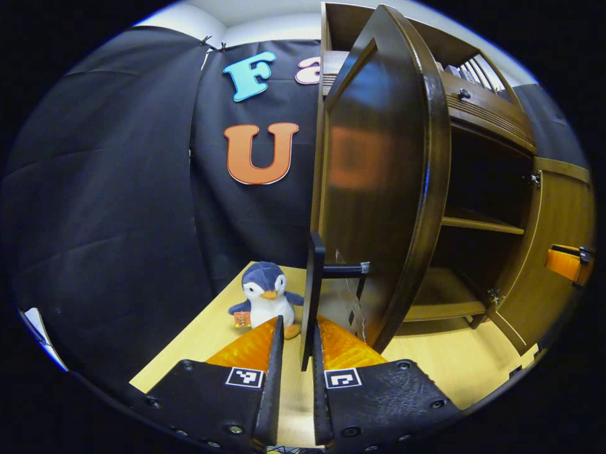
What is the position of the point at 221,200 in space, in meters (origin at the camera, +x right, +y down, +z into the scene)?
(-0.328, -0.124, 0.764)

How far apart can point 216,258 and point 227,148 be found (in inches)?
22.37

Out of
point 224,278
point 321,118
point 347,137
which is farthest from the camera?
point 224,278

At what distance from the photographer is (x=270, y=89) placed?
648 millimetres

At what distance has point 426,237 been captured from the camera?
0.277 feet

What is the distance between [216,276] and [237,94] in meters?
0.98

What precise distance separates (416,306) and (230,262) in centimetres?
80.9

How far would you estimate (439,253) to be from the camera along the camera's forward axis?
61.2 centimetres

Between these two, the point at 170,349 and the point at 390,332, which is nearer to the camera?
the point at 390,332

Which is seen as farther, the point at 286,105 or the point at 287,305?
the point at 286,105

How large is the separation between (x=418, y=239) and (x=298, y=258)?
772mm

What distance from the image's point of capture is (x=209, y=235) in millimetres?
840

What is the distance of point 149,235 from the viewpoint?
570 millimetres

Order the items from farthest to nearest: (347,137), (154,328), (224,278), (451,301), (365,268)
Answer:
1. (224,278)
2. (154,328)
3. (451,301)
4. (347,137)
5. (365,268)

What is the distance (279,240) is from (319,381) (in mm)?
769

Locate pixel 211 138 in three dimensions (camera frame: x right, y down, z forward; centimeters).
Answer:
(-36.4, -40.3, 67.6)

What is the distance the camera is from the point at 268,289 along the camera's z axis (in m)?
0.38

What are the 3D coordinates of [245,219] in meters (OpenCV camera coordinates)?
(-0.235, -0.034, 0.805)

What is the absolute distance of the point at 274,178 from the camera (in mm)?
733

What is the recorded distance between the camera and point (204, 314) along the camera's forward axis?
1.476 ft

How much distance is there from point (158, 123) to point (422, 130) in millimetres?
786

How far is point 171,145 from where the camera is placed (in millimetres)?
564

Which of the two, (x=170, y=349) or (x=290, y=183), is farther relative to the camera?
(x=290, y=183)
